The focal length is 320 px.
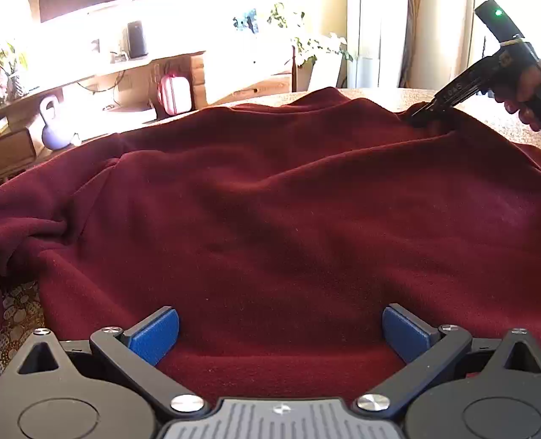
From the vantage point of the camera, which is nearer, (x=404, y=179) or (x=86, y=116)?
(x=404, y=179)

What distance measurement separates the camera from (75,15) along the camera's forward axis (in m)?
1.155

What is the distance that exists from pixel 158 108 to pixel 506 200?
160.0 cm

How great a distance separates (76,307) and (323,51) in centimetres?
164.7

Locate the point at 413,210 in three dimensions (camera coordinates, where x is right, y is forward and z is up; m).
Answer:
(0.105, 0.218, 0.007)

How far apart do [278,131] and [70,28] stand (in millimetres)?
1656

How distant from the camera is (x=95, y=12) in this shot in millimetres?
1199

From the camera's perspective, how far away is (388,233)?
196 mm

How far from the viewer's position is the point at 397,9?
135.9cm

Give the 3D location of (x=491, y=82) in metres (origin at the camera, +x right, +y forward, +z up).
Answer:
(0.231, 0.251, 0.148)

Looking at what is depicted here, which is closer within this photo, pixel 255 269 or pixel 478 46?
pixel 255 269

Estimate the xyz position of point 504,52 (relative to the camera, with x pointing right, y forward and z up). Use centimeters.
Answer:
(22.3, 21.1, 16.6)

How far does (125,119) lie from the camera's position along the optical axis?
4.739 ft

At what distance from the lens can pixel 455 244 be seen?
0.187m

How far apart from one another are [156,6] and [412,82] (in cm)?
156.0

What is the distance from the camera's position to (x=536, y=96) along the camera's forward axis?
0.717ft

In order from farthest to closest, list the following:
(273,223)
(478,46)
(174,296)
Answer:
(478,46)
(273,223)
(174,296)

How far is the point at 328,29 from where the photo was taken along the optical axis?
1.544 m

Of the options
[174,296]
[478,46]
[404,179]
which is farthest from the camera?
[478,46]

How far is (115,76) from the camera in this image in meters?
1.495

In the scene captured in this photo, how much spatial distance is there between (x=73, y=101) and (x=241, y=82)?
2.972 ft

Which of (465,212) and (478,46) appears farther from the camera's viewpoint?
(478,46)

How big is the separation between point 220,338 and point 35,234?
152mm
